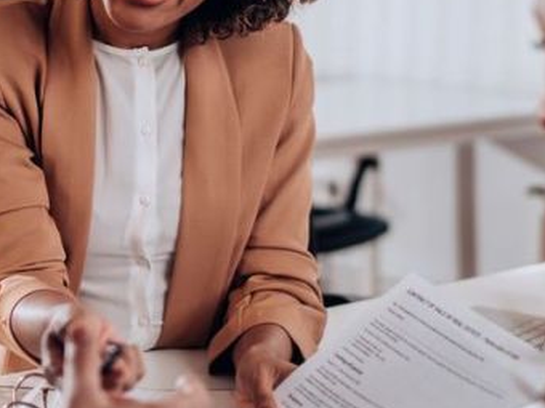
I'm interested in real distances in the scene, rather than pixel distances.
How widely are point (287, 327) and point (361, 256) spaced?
122 inches

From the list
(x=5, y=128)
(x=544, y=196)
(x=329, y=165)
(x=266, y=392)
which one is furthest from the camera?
(x=329, y=165)

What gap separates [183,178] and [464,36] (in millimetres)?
2494

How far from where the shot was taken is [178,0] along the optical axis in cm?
190

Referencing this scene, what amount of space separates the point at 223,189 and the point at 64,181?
209 millimetres

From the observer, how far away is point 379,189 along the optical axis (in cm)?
467

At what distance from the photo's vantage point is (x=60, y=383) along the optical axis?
1410mm

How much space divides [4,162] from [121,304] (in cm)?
25

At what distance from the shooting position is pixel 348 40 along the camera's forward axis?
4.62 meters

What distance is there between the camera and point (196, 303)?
1.93m

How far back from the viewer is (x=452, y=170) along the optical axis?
4435mm

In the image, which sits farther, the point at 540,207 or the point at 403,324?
the point at 540,207

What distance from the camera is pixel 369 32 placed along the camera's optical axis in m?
4.56

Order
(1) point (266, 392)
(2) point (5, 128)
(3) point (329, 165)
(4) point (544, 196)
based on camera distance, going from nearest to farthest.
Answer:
1. (1) point (266, 392)
2. (2) point (5, 128)
3. (4) point (544, 196)
4. (3) point (329, 165)

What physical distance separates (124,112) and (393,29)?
2.63 meters

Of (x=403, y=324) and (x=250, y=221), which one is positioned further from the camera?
(x=250, y=221)

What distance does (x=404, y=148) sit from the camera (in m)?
3.62

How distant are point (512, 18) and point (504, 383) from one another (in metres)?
2.87

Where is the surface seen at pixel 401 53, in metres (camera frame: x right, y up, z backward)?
(0.39, 0.45, -4.48)

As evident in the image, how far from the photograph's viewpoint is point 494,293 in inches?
81.1

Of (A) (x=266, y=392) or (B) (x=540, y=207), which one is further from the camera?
(B) (x=540, y=207)

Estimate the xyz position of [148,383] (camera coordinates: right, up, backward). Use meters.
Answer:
(-0.14, -0.20, -1.66)

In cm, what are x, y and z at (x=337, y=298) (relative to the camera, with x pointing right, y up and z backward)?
(11, -17, -261)
